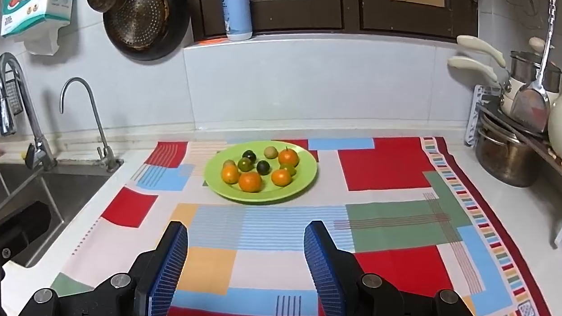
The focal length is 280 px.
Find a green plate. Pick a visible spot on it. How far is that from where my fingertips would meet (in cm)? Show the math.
Where the fingertips would meet: at (247, 228), depth ≈ 12.9 cm
Green plate: at (270, 193), depth ≈ 47.3 cm
Ahead = object depth - fingertip depth = 47.3 - 12.9 = 34.4 cm
Right of the fingertips ≈ 4.1 cm
Down from the fingertips ≈ 3.4 cm
Distance = √(ahead² + right² + down²) = √(34.4² + 4.1² + 3.4²) = 34.8 cm
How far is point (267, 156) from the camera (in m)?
0.589
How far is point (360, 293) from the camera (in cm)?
7.1
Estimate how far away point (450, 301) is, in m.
0.057
